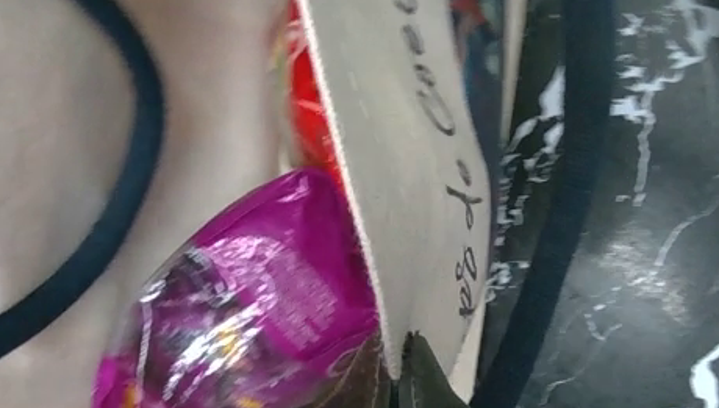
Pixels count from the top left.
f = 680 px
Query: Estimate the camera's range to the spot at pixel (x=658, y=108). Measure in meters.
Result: 0.314m or so.
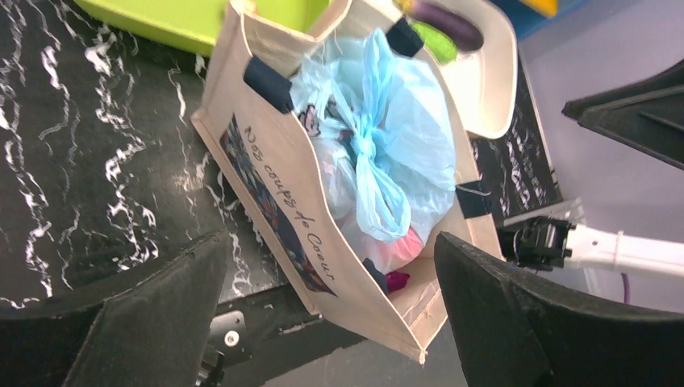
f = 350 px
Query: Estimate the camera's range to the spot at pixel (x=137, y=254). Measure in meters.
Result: 0.443m or so.
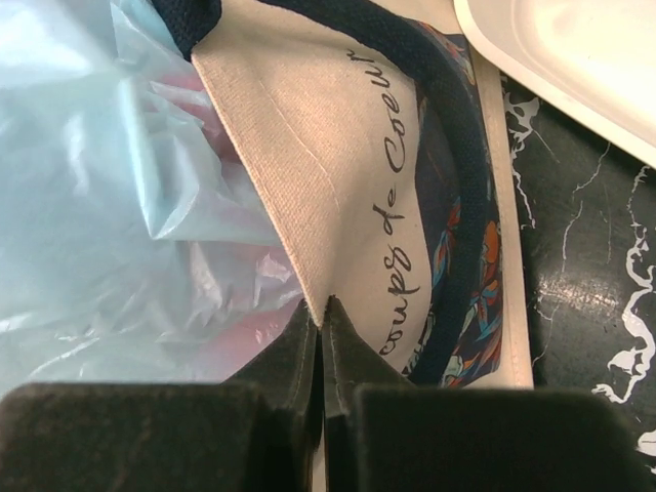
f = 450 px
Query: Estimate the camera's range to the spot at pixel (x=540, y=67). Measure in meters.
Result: 0.301m or so.
